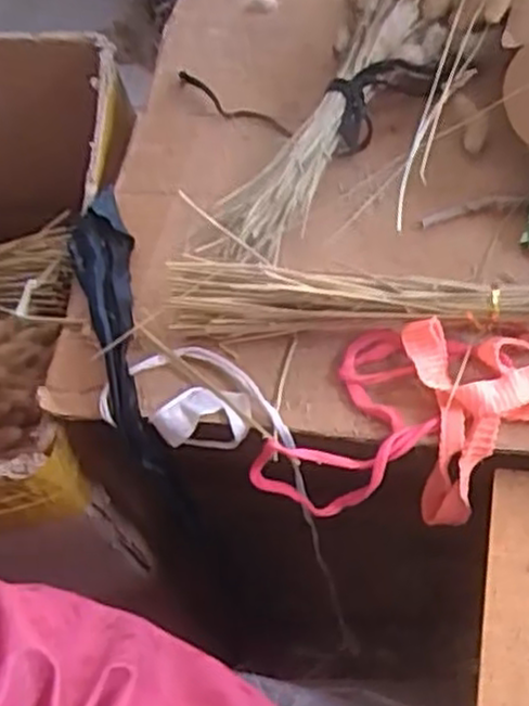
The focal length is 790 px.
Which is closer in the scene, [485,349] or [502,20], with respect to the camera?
[485,349]

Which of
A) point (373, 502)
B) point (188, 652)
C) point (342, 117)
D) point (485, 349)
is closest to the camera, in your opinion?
point (188, 652)

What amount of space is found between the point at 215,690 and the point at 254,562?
0.368m

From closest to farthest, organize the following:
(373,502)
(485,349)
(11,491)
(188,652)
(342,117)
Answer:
(188,652) < (485,349) < (11,491) < (342,117) < (373,502)

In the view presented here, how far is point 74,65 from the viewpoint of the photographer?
2.351 ft

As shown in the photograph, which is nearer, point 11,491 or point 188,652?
point 188,652

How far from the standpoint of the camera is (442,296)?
1.412 ft

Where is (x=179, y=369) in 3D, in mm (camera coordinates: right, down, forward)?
(-47, 11, 469)

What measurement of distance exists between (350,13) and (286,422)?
0.302m

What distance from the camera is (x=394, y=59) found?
0.550 m

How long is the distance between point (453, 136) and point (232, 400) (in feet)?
0.812

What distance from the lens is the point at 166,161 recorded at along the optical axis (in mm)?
584

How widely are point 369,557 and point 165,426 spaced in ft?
1.186

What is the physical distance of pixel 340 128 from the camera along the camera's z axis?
21.33 inches

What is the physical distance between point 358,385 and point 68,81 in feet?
1.444

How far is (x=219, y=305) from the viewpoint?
18.06 inches

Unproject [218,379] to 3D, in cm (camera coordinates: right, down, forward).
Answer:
(-2.4, 1.6, 45.6)

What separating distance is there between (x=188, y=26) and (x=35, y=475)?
38.2cm

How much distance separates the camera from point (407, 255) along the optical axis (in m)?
0.514

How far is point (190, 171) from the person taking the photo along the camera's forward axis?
22.29 inches

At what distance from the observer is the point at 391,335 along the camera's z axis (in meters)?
0.453

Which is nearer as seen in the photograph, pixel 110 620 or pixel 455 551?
pixel 110 620

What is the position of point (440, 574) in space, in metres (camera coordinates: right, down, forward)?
(0.172, 0.216, 0.744)
